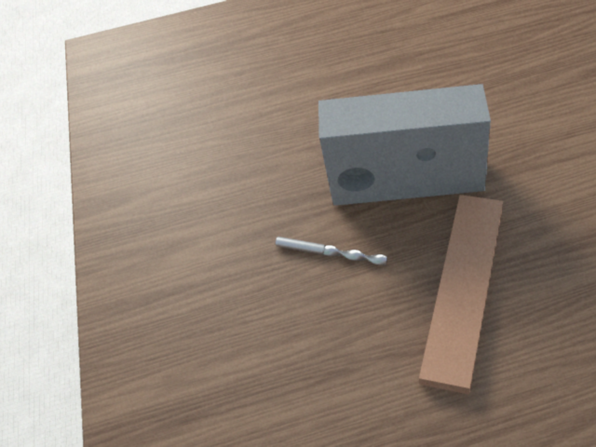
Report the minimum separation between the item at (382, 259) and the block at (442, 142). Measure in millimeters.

40 millimeters.

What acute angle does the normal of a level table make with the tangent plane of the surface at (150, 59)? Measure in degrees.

90 deg.

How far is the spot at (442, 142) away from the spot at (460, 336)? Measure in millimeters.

137 millimeters.

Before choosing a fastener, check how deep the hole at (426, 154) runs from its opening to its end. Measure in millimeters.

5 millimeters.

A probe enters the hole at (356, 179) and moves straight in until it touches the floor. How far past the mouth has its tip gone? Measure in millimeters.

16 millimeters.

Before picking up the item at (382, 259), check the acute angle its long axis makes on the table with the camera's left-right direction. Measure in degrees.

18 deg.

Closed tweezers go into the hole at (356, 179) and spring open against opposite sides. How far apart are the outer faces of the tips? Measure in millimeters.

28 millimeters.

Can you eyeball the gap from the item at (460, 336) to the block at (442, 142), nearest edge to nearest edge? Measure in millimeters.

9 millimeters.

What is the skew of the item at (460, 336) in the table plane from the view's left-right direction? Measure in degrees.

72 deg.

